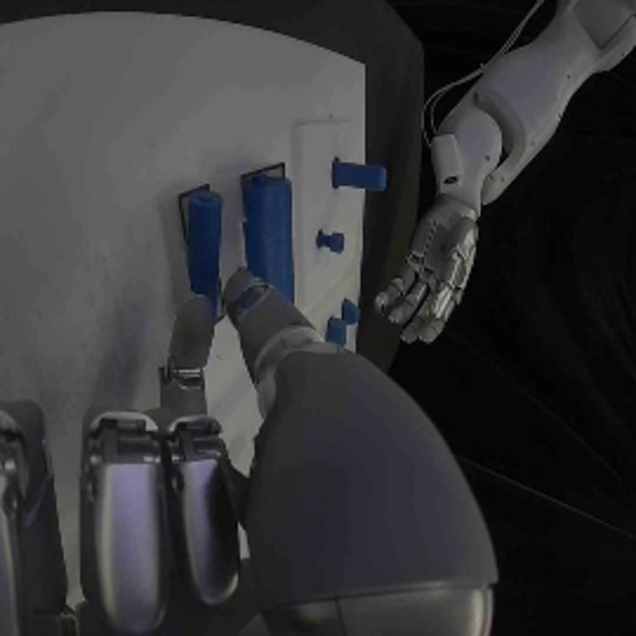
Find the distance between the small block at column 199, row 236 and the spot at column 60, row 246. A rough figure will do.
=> 6 centimetres
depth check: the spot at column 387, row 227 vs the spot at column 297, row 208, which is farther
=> the spot at column 387, row 227
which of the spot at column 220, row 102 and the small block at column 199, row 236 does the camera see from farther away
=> the spot at column 220, row 102
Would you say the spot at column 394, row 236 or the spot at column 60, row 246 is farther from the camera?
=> the spot at column 394, row 236
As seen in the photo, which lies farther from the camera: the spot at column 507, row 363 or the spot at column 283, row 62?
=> the spot at column 507, row 363
